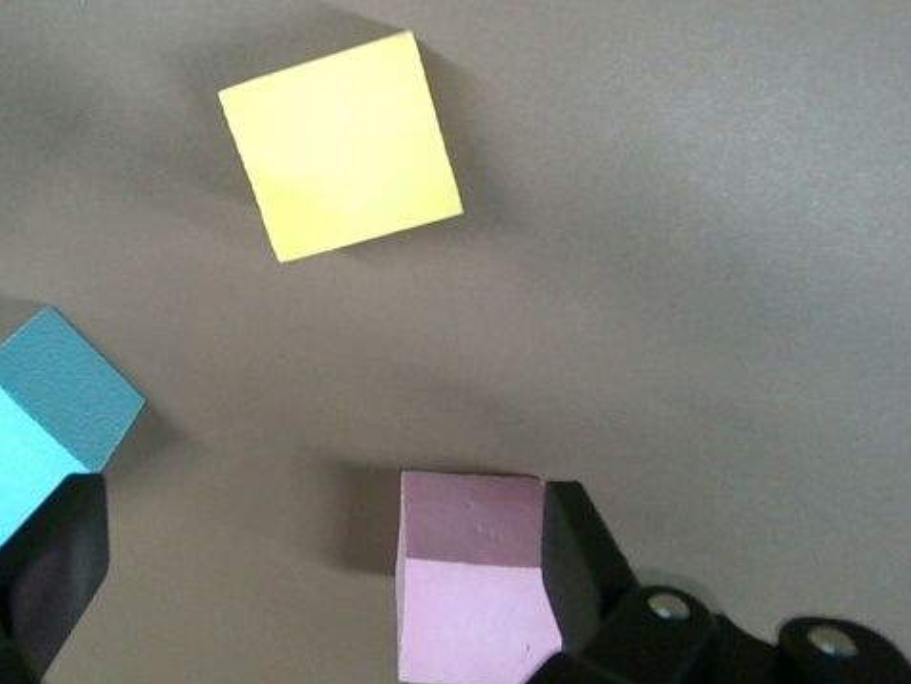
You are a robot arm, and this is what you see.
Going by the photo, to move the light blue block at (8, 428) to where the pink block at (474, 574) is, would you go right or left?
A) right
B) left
A
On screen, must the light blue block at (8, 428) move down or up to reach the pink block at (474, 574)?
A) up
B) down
B
